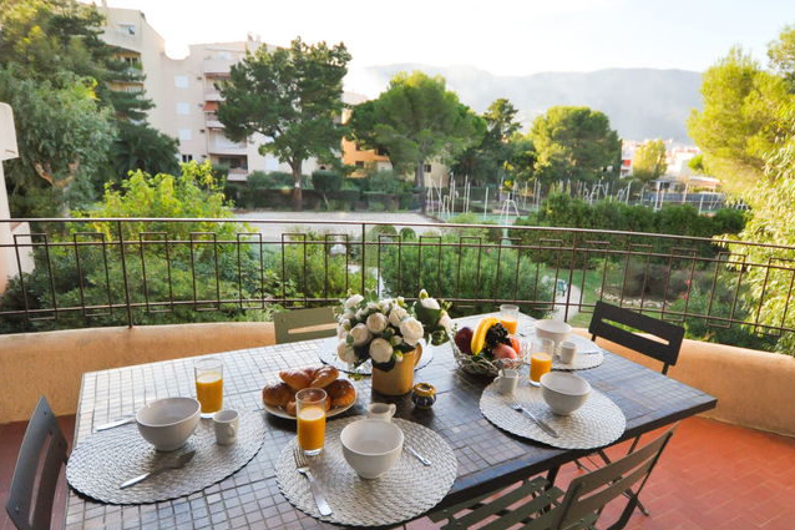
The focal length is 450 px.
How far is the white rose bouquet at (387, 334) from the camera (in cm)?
147.0
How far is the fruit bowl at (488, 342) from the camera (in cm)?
175.2
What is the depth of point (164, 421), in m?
1.227
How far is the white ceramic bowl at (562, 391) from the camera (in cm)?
149.3
